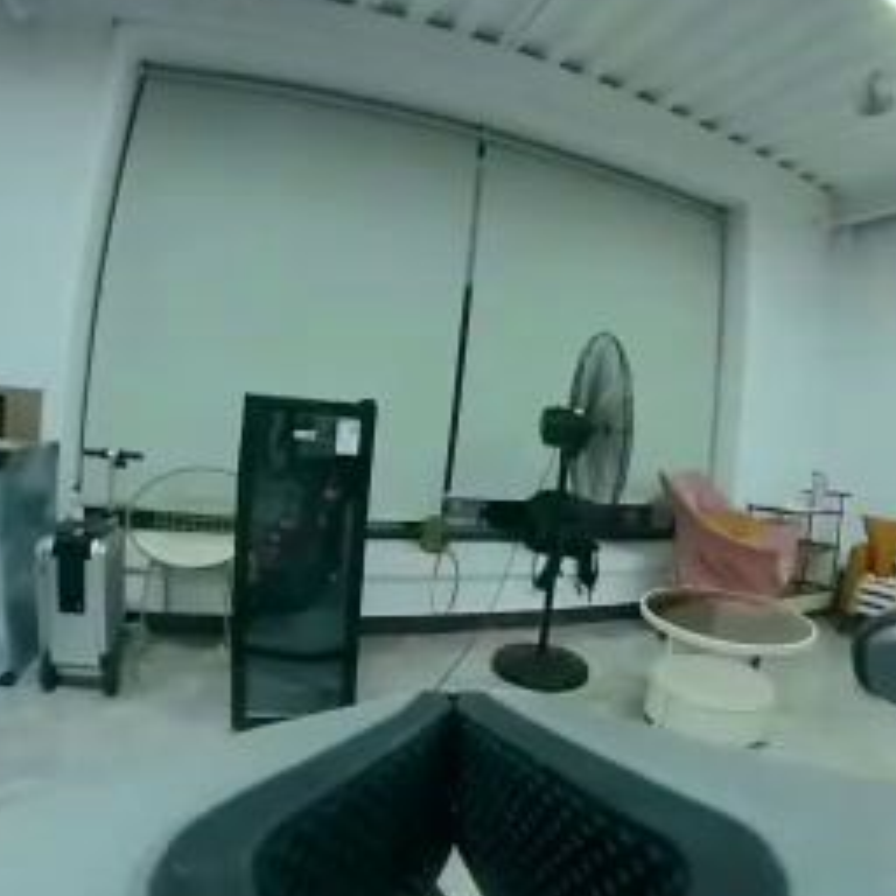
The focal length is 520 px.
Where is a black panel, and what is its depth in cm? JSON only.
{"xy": [302, 551], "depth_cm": 152.6}
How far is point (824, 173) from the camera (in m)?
3.039
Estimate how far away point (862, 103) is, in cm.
179.0
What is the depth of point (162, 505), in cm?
229.9
